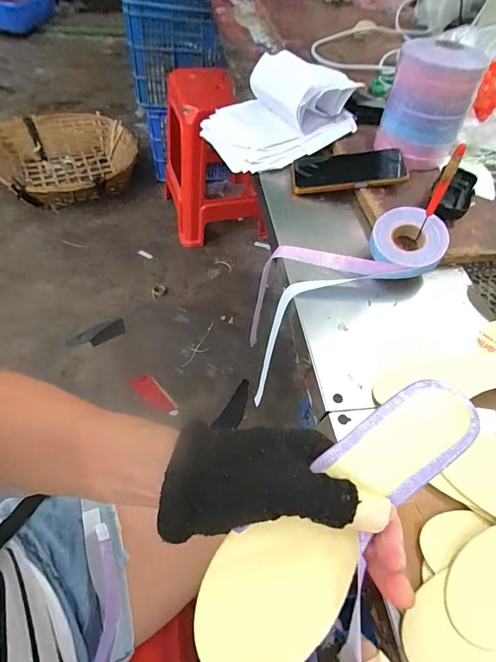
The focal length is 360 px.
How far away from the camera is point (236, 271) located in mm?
1453

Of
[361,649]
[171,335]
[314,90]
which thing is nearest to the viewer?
[361,649]

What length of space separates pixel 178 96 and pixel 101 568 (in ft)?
4.715

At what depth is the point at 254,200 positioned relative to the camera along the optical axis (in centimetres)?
141.5

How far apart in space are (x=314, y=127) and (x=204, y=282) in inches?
34.80

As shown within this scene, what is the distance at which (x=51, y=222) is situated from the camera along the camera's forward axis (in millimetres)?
1556

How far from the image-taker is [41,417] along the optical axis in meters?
0.241

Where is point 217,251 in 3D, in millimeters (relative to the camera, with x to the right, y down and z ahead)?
(-127, -326, 1542)

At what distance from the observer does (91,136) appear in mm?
1814

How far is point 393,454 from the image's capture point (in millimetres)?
193

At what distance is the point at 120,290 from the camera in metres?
1.352

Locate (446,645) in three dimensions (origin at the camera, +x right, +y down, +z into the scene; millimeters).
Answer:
(136, 215, 229)

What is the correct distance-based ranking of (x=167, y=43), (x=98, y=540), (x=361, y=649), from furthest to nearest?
(x=167, y=43)
(x=98, y=540)
(x=361, y=649)

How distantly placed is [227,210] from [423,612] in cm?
138.0

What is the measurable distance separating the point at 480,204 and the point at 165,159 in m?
1.479

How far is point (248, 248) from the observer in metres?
1.533

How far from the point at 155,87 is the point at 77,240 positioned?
64.7cm

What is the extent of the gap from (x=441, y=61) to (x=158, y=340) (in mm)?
1012

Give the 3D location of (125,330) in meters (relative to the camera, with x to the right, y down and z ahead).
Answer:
(-0.425, 0.001, 1.266)

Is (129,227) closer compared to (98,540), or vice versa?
(98,540)

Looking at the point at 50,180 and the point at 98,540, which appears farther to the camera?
the point at 50,180

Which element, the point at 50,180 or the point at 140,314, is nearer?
the point at 140,314

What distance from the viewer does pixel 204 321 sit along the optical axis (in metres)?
1.293
